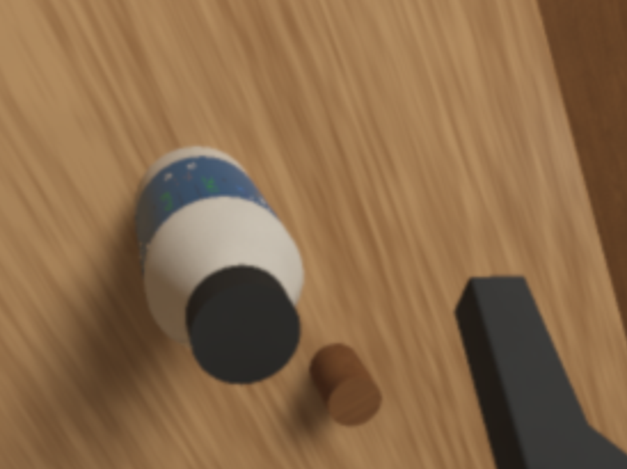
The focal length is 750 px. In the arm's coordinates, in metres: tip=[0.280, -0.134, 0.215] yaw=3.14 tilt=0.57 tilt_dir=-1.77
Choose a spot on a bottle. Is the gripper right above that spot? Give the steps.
Bottle: pixel (218, 266)
Going straight down, the gripper lands at: (145, 113)
Gap right in the picture ≈ 0.013 m
Gap up in the picture ≈ -0.024 m
Picture right, in the arm's axes = (cos(yaw), sin(yaw)) = (cos(3.14), sin(3.14)) = (-1.000, 0.002)
Picture up, in the arm's axes = (-sin(yaw), cos(yaw)) = (-0.002, -1.000)
Move = gap right · picture right + gap up · picture up = 0.013 · (-1.000, 0.002) + (-0.024) · (-0.002, -1.000) = (-0.013, 0.024) m
New position = tip + move = (0.280, -0.134) + (-0.013, 0.024) = (0.267, -0.110) m
Length of the move = √((-0.013)² + 0.024²) = 0.027 m
Lined up (within 0.02 m)? 0.027 ≥ 0.02, so no
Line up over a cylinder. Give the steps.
Cylinder: pixel (344, 385)
Going straight down, the gripper lands at: (145, 113)
Gap right in the picture ≈ 0.073 m
Gap up in the picture ≈ -0.110 m
Picture right, in the arm's axes = (cos(yaw), sin(yaw)) = (cos(3.14), sin(3.14)) = (-1.000, 0.002)
Picture up, in the arm's axes = (-sin(yaw), cos(yaw)) = (-0.002, -1.000)
Move = gap right · picture right + gap up · picture up = 0.073 · (-1.000, 0.002) + (-0.110) · (-0.002, -1.000) = (-0.073, 0.110) m
New position = tip + move = (0.280, -0.134) + (-0.073, 0.110) = (0.207, -0.024) m
Length of the move = √((-0.073)² + 0.110²) = 0.132 m
Lined up before the move (within 0.02 m)? 0.132 ≥ 0.02, so no
